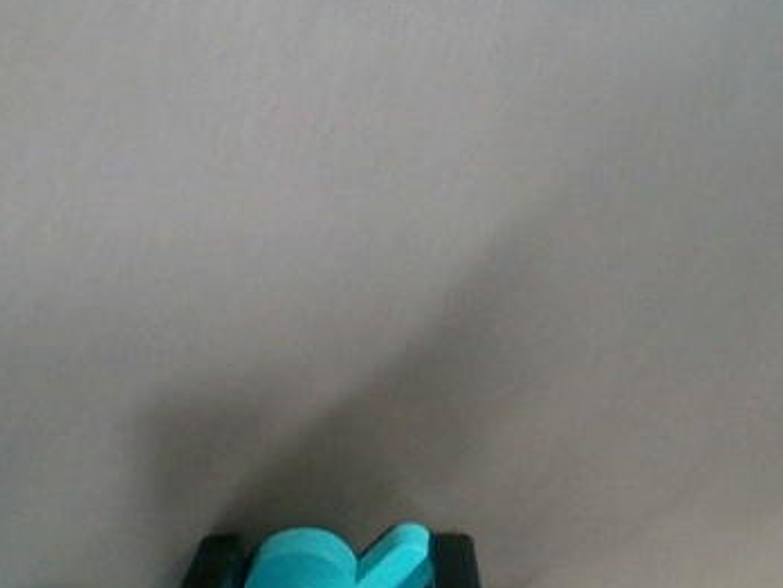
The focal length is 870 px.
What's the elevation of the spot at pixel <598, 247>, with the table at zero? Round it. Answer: 0 centimetres.
